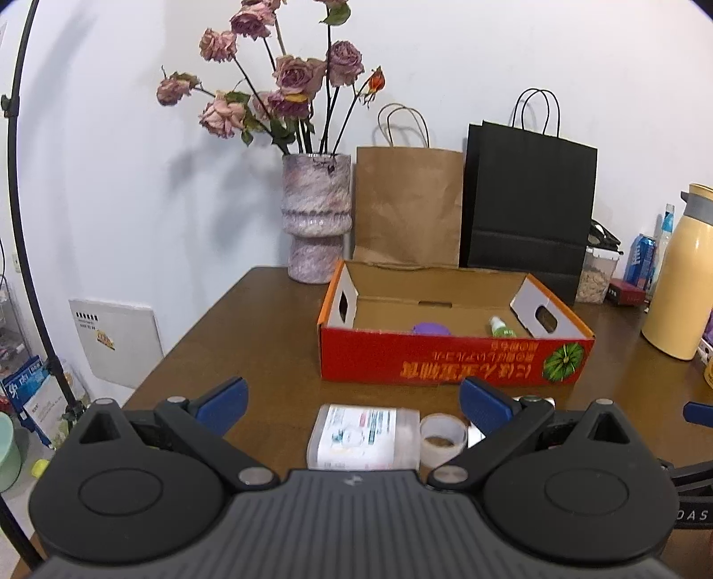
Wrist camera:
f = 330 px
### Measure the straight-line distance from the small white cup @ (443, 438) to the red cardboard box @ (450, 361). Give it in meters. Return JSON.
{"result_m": 0.091}

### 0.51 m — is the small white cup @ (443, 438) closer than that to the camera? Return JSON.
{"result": true}

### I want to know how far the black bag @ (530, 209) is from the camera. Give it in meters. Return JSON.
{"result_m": 0.528}

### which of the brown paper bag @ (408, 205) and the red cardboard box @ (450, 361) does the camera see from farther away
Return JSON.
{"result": "brown paper bag"}

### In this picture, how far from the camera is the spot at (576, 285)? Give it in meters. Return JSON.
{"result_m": 0.565}

